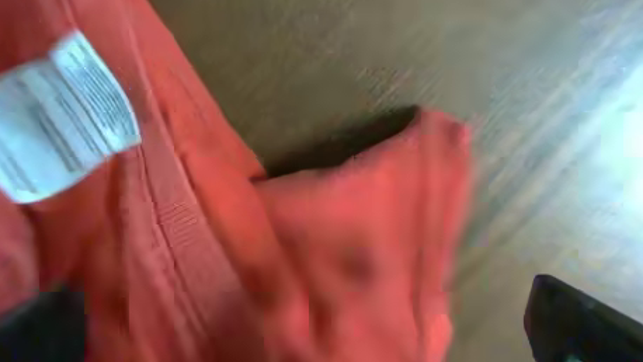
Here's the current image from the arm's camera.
Looking through the wrist camera, do I go up or down to face the white label near x=45, y=119 head-on?
up
Is the white label near x=45, y=119 leftward or rightward of the gripper?
left
Is the cloth near x=257, y=281 left or right of the robot hand?
left
From the fingertips, how far forward (along the gripper axis) is the cloth near x=257, y=281?
0.048 meters
How much more forward travel do the fingers need to be level with the white label near x=45, y=119?
0.050 meters
